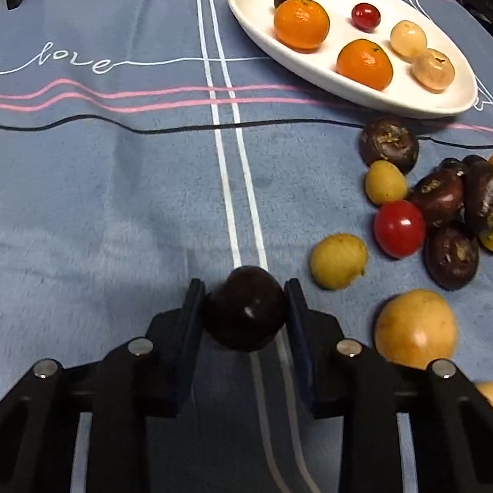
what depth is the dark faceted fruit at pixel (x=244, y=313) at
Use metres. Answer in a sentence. That's 0.103 meters.
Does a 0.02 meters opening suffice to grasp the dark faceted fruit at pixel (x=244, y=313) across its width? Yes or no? no
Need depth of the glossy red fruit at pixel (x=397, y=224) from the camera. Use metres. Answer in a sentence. The camera is 0.157 meters from the glossy red fruit at pixel (x=397, y=224).
